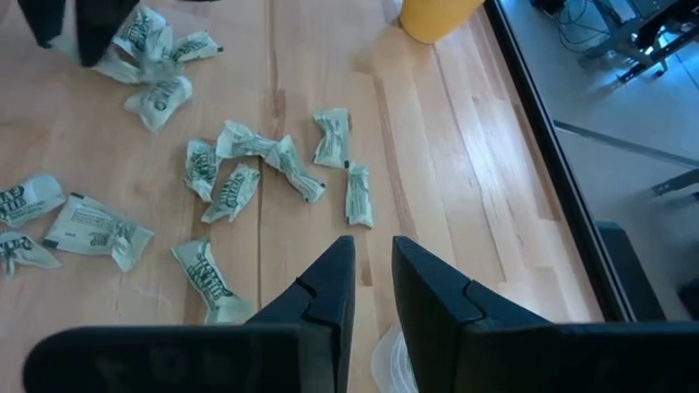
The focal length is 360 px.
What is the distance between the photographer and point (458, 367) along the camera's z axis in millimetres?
64

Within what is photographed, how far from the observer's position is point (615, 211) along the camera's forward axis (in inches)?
83.44

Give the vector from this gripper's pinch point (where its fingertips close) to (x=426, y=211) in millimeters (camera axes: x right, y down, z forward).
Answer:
(62, -3, 219)

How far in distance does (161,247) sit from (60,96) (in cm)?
12.4

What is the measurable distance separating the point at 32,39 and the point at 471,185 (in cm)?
38.2

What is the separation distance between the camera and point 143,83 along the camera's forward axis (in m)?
0.258

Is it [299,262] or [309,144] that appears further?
[309,144]

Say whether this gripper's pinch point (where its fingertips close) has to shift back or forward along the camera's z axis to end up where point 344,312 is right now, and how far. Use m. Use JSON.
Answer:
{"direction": "back", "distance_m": 0.046}

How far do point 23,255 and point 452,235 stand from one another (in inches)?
11.96

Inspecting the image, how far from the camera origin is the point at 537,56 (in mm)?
2638

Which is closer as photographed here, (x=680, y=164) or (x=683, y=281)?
(x=683, y=281)

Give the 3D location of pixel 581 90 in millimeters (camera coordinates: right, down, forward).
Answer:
(1780, -790, 2676)

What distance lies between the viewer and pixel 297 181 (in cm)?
27.2

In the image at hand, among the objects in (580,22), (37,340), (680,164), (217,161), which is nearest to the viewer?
(37,340)

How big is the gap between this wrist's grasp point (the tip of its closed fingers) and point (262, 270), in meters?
0.152

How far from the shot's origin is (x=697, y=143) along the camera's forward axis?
3.134m

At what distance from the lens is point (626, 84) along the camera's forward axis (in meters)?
3.091

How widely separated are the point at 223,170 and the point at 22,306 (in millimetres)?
132

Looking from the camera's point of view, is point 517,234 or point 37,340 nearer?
point 37,340

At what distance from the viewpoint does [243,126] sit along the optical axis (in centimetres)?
26.6

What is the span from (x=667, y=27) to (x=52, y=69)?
397.8cm

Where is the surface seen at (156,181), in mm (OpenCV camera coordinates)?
(-127, -8, 237)

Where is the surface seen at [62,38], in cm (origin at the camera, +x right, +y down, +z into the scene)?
(-19.9, -10.9, 24.7)

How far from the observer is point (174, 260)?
221mm

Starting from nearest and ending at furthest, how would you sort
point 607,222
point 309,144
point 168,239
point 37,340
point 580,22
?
point 37,340, point 168,239, point 309,144, point 607,222, point 580,22

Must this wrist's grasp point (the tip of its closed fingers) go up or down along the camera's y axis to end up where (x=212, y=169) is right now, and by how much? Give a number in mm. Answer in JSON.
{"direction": "up", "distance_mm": 35}
